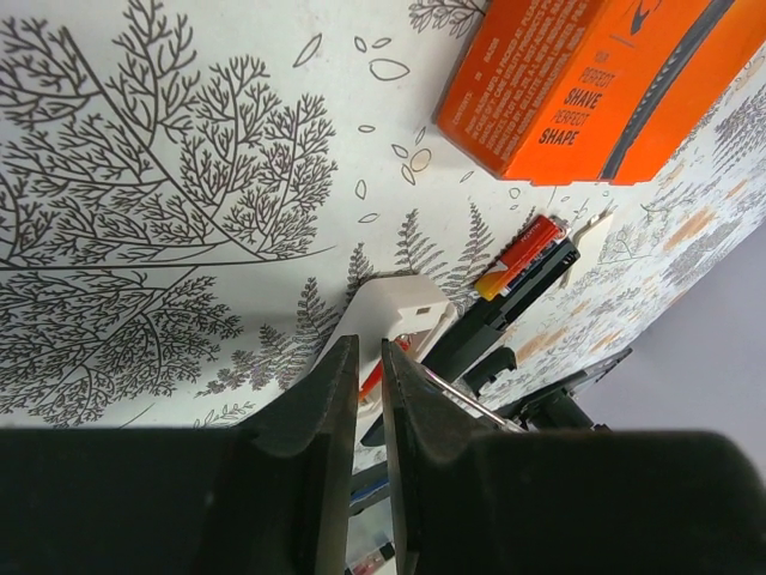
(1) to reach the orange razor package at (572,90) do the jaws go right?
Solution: yes
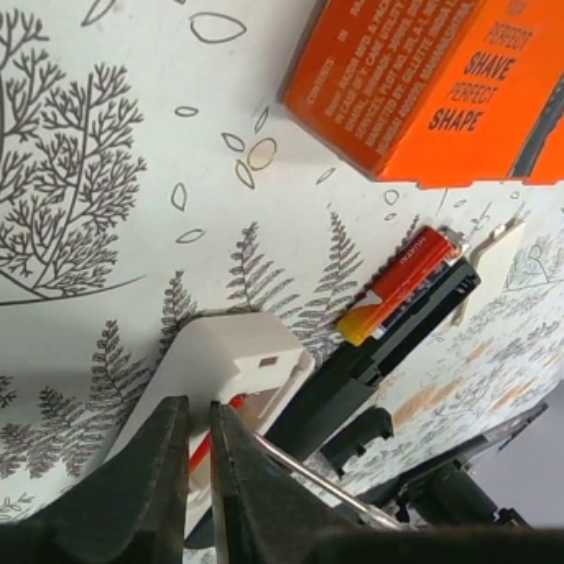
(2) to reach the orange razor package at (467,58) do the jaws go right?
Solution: yes
